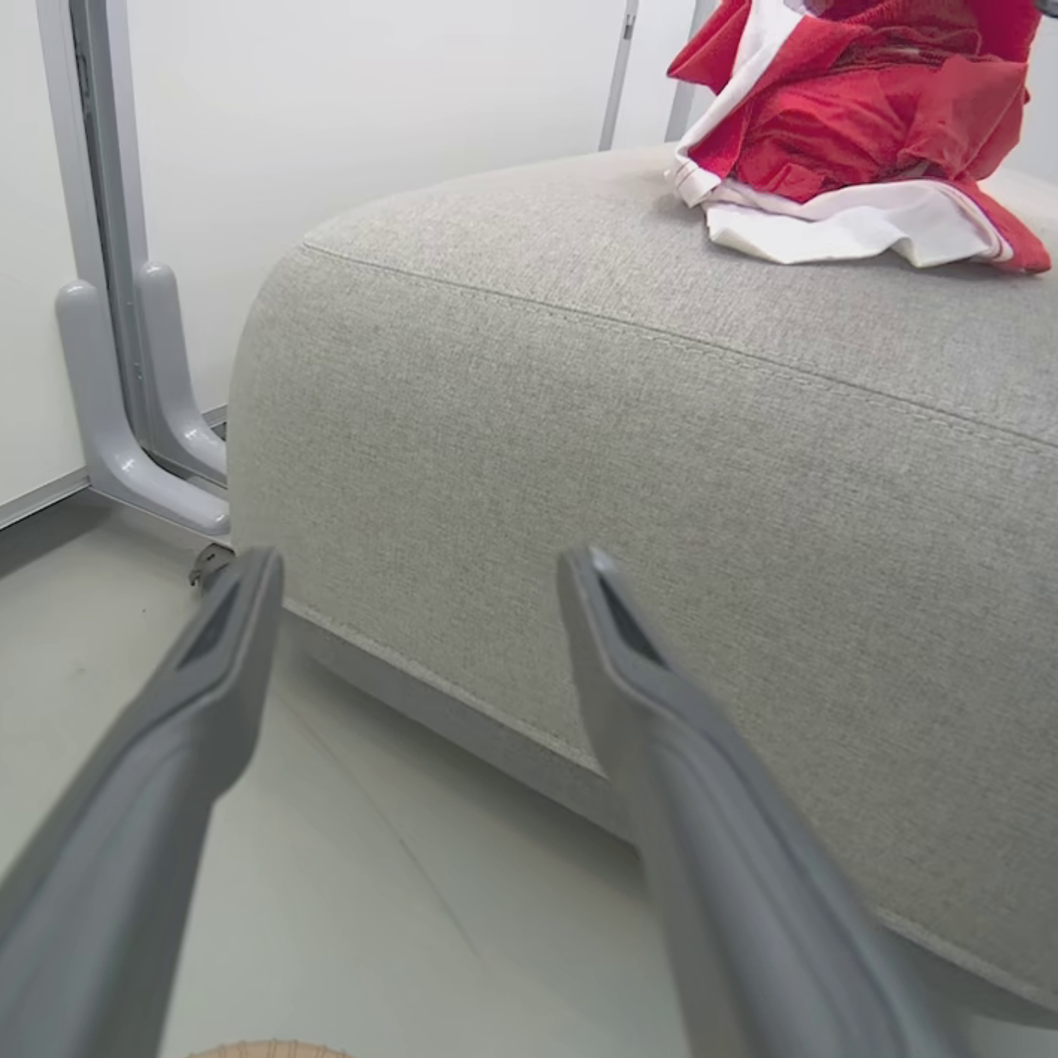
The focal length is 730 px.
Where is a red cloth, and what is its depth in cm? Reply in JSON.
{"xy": [882, 102], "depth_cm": 32.6}
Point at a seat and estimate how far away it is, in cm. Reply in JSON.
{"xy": [988, 502], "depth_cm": 24.1}
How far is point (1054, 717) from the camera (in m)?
0.24
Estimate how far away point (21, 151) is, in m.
0.50
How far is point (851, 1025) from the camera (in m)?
0.05
